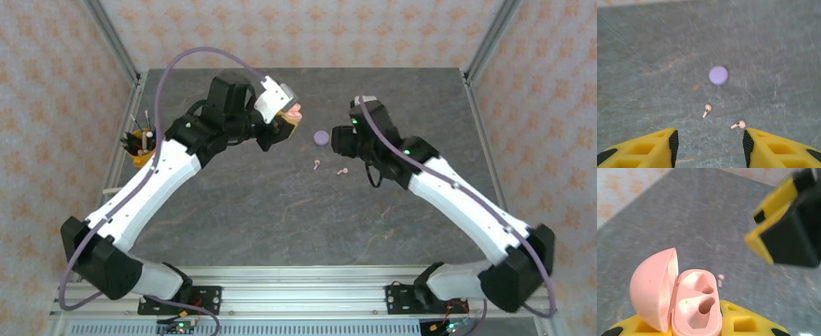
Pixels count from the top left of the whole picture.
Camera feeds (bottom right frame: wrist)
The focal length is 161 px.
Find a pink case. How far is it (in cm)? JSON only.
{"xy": [697, 311], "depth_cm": 7.1}
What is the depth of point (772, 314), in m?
0.360
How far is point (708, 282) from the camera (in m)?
0.085
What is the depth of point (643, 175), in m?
0.587
